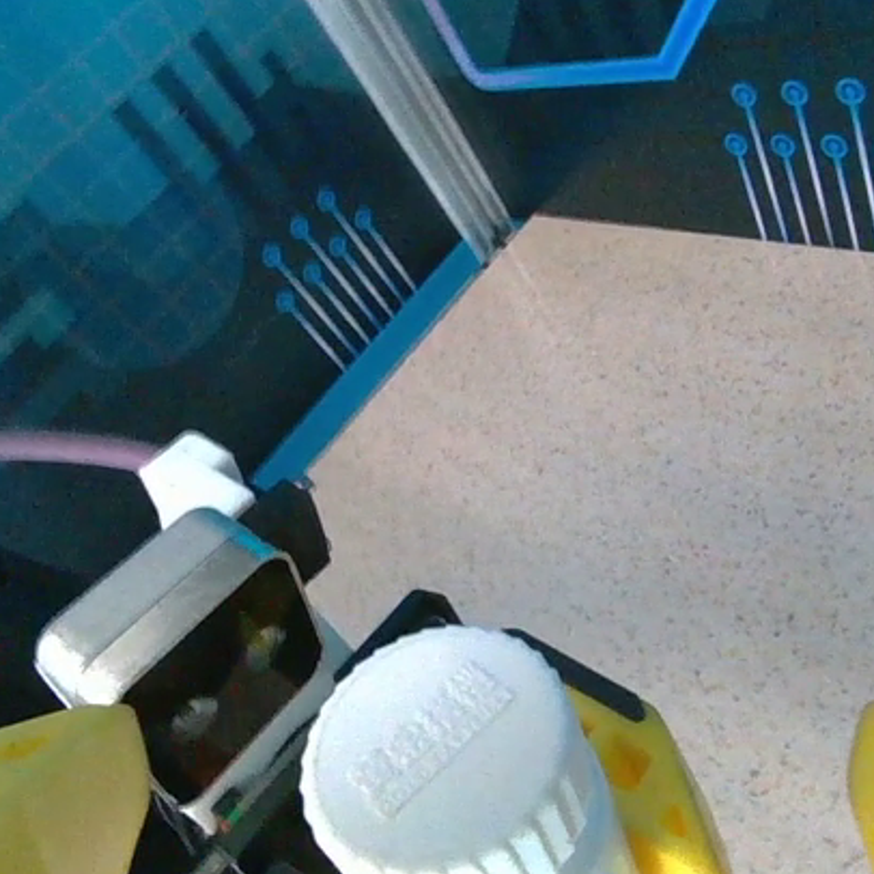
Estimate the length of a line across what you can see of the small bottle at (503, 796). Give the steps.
True span ≈ 3.8 cm
Edges: (328, 854), (598, 765)
Span in pixels = √((598 − 328)² + (854 − 765)²) = 284 px
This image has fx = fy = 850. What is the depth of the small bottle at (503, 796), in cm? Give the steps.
Depth = focal length × true span / span in pixels = 850 × 3.8 / 284 = 11.4 cm
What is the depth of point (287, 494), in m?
0.18
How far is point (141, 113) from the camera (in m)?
0.65
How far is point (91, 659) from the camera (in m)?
0.14
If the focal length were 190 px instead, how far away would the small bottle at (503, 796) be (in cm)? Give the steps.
Depth = focal length × true span / span in pixels = 190 × 3.8 / 284 = 2.5 cm
